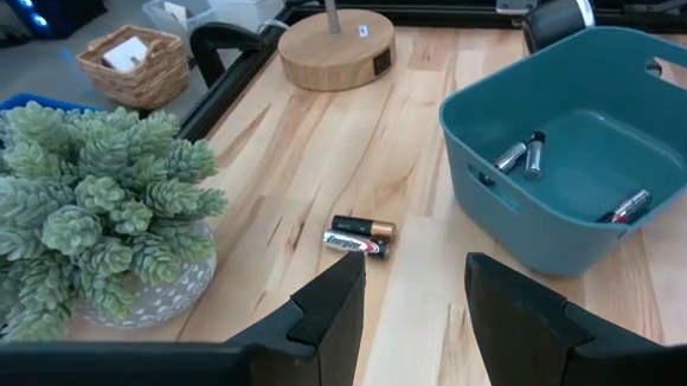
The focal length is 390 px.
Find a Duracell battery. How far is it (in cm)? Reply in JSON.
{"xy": [359, 225], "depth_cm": 28.9}
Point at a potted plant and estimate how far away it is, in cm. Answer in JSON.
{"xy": [107, 239], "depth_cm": 18.5}
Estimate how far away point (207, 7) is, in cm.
229.3
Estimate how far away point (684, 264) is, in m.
0.259
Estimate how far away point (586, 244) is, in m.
0.210
